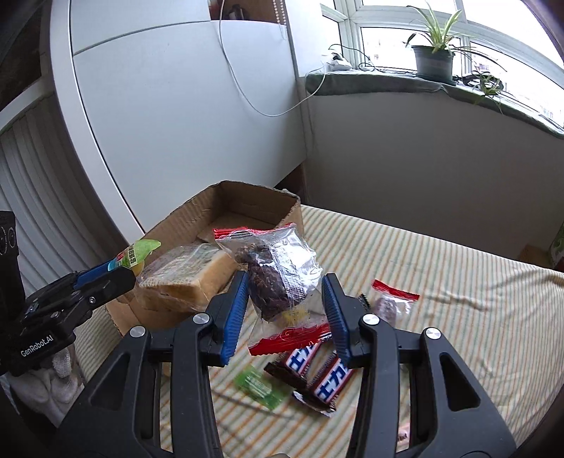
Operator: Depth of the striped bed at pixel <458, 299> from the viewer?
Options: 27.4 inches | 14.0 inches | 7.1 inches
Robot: 7.1 inches
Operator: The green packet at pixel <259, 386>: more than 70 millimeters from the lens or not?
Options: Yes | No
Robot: Yes
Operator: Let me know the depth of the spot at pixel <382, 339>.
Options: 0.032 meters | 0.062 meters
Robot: 0.062 meters
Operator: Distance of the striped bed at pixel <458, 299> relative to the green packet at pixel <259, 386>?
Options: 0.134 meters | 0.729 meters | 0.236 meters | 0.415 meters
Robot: 0.236 meters
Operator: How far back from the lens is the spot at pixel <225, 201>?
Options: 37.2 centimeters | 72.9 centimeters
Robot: 37.2 centimeters
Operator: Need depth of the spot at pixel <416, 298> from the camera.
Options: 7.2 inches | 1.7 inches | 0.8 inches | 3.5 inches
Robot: 7.2 inches
